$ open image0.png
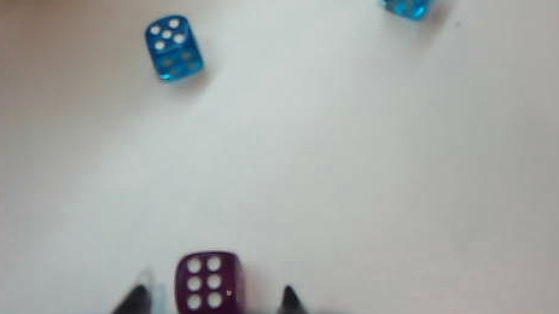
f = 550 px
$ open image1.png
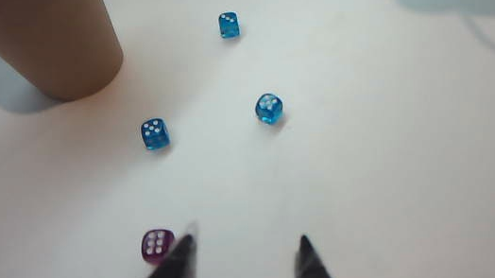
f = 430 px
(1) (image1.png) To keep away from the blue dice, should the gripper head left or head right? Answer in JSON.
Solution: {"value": "right"}
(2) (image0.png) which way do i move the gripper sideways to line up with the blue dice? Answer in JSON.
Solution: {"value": "left"}
